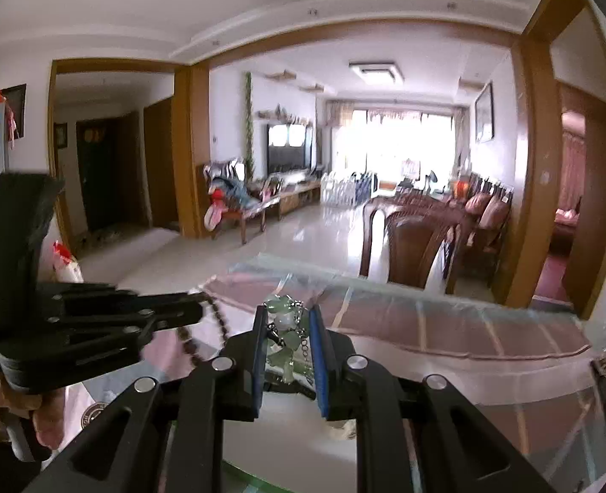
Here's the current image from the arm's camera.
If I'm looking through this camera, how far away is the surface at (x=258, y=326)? I'd estimate 10.0cm.
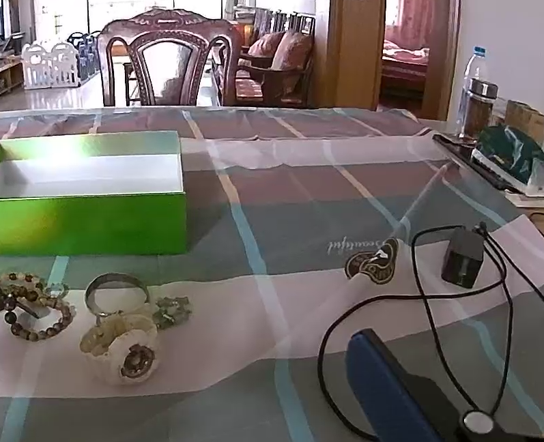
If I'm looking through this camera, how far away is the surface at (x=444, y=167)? I'd estimate 74.7cm.
